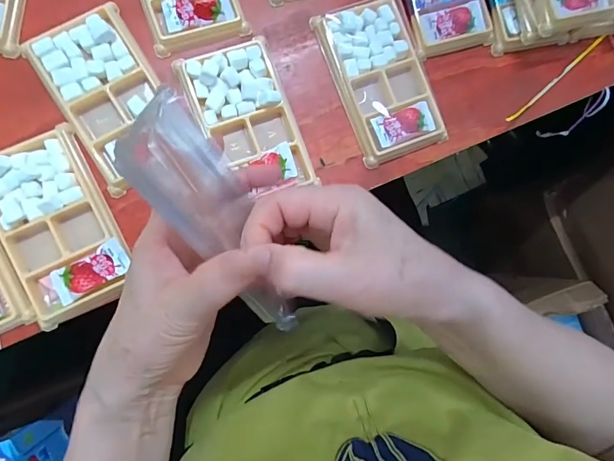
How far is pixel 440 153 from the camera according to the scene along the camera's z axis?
1.161 ft

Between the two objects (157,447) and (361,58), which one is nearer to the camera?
(157,447)

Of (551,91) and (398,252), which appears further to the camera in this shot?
(551,91)

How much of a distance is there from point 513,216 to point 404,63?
71.3cm

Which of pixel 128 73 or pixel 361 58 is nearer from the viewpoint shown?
pixel 128 73

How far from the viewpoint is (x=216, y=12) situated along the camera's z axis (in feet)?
1.042

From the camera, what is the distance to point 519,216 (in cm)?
90.6

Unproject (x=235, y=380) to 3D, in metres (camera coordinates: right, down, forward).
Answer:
(-0.063, 0.130, 0.346)

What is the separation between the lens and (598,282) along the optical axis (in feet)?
2.518

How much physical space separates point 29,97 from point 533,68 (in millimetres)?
442

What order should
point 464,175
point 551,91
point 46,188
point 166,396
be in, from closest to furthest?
point 166,396 → point 46,188 → point 551,91 → point 464,175

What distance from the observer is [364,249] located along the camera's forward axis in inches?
8.14

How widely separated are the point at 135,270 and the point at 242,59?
0.193 meters

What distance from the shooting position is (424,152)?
351 millimetres

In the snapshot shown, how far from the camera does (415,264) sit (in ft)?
0.681

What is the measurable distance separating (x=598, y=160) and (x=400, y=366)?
64.8cm

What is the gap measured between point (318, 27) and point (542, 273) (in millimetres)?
810

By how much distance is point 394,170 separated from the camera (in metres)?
0.345

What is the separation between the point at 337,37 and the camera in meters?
0.335

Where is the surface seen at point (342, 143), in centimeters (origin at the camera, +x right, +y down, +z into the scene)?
(3.0, -7.5, 34.0)

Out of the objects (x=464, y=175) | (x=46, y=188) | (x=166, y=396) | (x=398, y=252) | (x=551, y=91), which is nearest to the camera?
(x=398, y=252)

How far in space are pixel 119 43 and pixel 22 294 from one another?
204 mm

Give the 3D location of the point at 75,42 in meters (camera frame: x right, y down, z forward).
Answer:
(-0.179, -0.145, 0.299)
